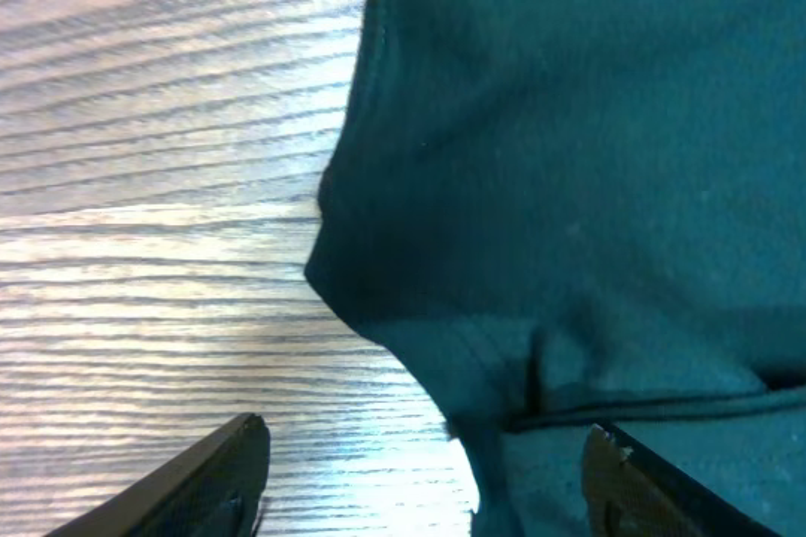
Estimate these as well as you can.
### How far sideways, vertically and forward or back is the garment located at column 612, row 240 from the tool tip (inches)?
2.3 right; 0.5 up; 2.7 forward

